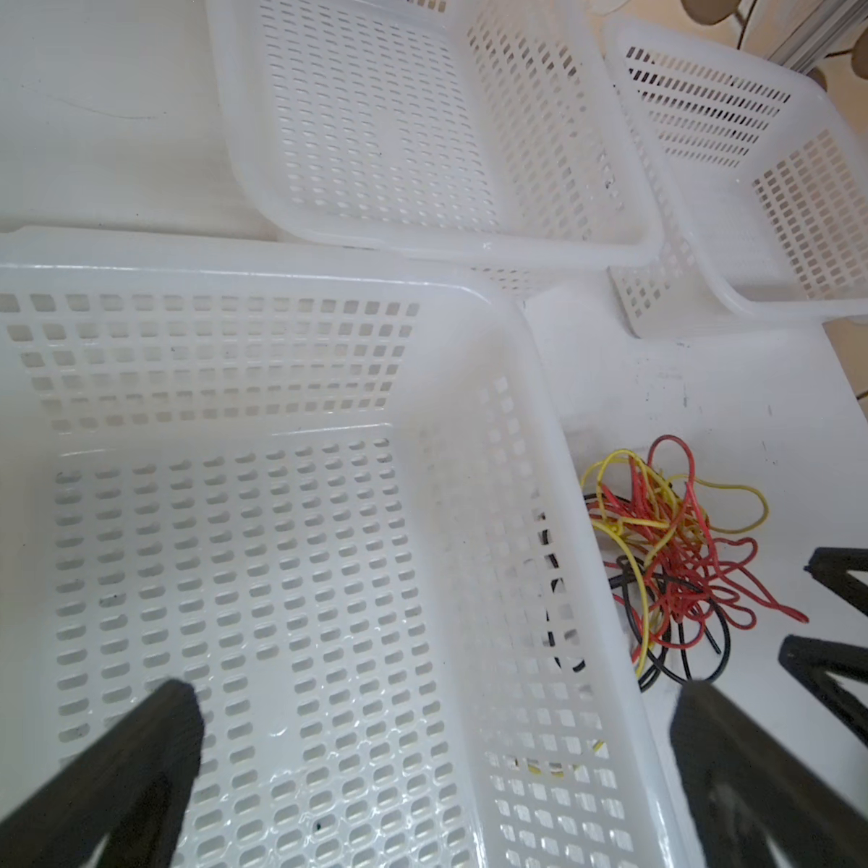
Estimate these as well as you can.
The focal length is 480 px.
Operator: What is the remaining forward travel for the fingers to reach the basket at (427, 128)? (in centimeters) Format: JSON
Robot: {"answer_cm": 41.0}
